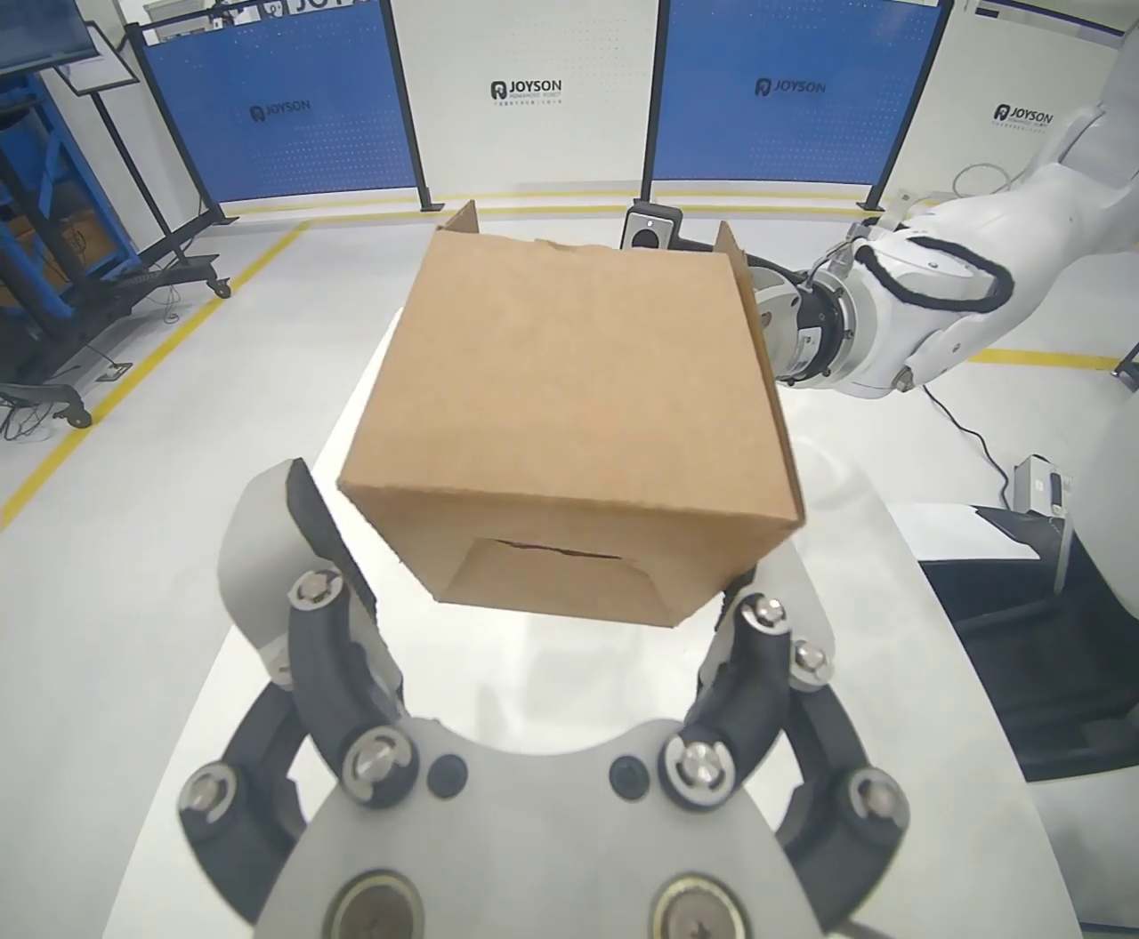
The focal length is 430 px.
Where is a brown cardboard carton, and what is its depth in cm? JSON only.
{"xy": [571, 438], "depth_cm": 7.9}
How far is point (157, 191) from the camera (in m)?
2.510
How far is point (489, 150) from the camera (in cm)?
262.3
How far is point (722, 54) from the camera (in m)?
2.162
